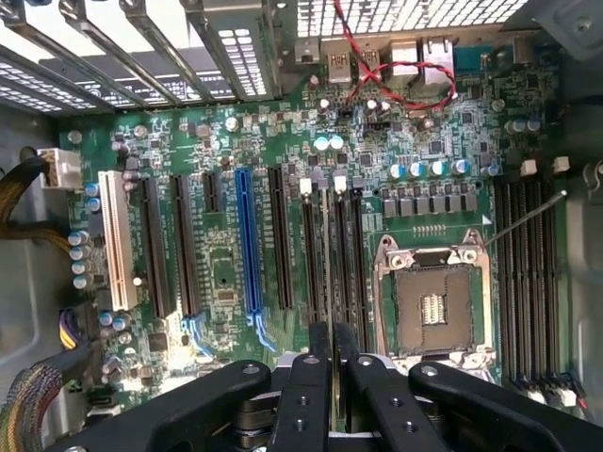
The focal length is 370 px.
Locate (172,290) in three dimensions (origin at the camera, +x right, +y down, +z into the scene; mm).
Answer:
(-84, 40, 244)

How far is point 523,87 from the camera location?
0.24 meters

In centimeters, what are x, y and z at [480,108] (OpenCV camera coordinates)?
(11.6, -7.9, 23.9)

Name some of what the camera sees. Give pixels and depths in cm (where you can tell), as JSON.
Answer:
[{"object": "ram", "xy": [328, 282]}, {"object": "green motherboard", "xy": [216, 140], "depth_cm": 23.8}, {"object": "square processor socket", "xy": [435, 303], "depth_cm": 24.5}]

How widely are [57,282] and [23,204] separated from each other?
0.05 metres

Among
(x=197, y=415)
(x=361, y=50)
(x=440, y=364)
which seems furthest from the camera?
(x=361, y=50)

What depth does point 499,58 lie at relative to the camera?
0.761 ft

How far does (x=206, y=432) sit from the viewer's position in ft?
0.29

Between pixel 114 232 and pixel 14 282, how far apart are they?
57mm

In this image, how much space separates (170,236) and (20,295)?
0.09m

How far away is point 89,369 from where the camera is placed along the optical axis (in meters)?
0.23

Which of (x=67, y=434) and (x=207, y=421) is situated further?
(x=67, y=434)

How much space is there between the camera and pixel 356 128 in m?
0.24

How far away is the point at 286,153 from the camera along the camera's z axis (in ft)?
0.79

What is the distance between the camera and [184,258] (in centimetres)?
23.7

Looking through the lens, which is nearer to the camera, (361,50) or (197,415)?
(197,415)

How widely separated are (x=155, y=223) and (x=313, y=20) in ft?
0.49

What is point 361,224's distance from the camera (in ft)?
0.78
